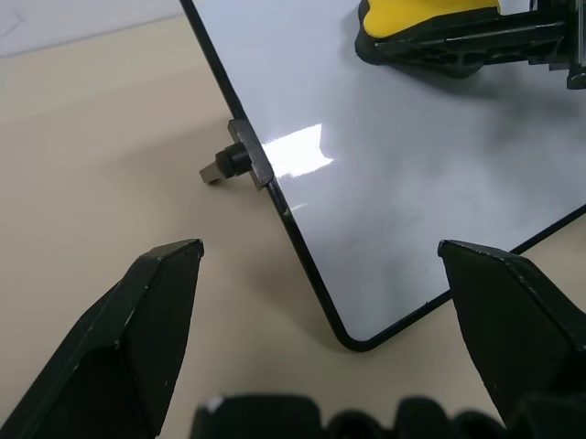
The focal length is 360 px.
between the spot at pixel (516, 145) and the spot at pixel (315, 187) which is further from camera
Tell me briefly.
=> Looks like the spot at pixel (516, 145).
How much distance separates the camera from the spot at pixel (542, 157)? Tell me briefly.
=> The camera is 7.1 inches from the spot at pixel (542, 157).
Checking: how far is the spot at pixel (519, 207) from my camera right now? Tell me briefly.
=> Close to 6.9 inches.
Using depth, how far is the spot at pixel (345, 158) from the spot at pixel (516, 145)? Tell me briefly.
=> 3.6 inches
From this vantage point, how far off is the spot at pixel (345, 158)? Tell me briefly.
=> It's about 6.1 inches away.
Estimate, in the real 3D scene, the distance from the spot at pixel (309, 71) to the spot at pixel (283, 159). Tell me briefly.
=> That's roughly 1.6 inches.
